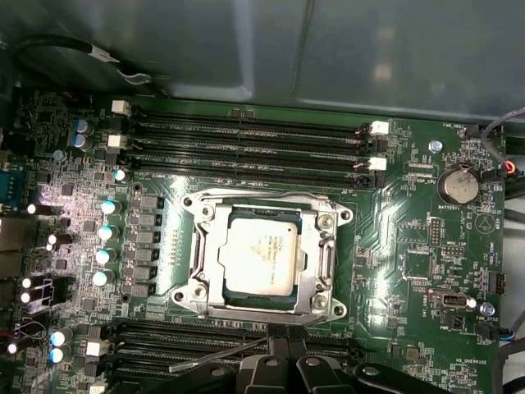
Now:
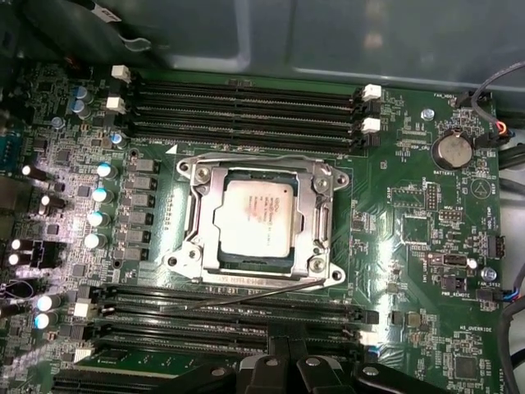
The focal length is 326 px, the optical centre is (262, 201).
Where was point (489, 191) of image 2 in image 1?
[493, 226]
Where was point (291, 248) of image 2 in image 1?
[294, 286]
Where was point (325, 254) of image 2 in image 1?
[327, 291]
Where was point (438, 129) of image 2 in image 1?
[445, 161]
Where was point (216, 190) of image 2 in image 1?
[221, 228]
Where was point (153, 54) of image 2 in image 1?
[154, 85]
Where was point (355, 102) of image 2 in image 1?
[362, 136]
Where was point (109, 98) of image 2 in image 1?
[110, 136]
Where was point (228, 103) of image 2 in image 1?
[231, 136]
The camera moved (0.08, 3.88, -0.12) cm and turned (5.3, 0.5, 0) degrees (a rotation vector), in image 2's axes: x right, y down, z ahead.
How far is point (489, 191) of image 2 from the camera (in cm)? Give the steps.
Match in image 1: (493, 226)
Lens distortion: small
With the camera's turn undone = (493, 226) rotated by (-5.3, -0.5, 0) degrees = (491, 256)
Shift in y = 256 - 191 = 65 px
Pixels from centre = 256 - 201 = 55 px
Depth = (focal length * move down - pixels from centre * move ahead) / shift = (326 * 3.88 - 55 * (-0.12)) / 65 = (1264.88 - (-6.6)) / 65 = 1271.48 / 65 = 19.6 cm
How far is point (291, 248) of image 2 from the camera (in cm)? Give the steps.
Match in image 1: (294, 286)
Lens distortion: small
With the camera's turn undone = (294, 286) rotated by (-5.3, -0.5, 0) degrees = (292, 319)
Shift in y = 319 - 248 = 71 px
Pixels from centre = 319 - 201 = 118 px
Depth = (focal length * move down - pixels from centre * move ahead) / shift = (326 * 3.88 - 118 * (-0.12)) / 71 = (1264.88 - (-14.16)) / 71 = 1279.04 / 71 = 18.0 cm
